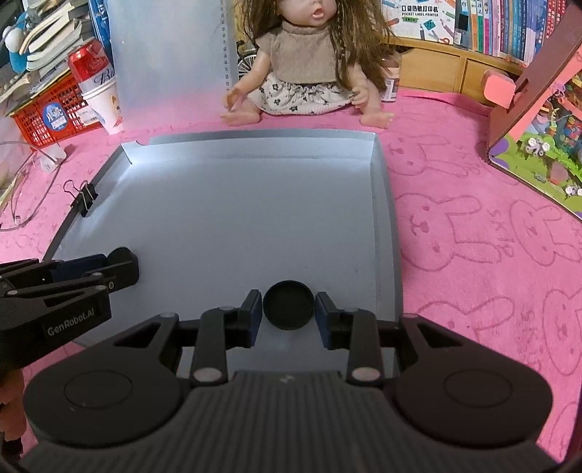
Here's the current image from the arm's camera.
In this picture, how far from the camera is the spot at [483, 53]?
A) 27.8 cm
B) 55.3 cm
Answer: A
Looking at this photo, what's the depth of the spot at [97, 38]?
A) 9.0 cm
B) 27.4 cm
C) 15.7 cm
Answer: B
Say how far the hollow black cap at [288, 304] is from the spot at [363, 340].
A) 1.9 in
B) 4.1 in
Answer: B
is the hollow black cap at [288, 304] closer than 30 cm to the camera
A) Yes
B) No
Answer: A
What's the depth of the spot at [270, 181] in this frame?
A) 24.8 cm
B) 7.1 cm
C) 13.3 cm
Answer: A
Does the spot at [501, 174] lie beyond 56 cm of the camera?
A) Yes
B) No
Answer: B
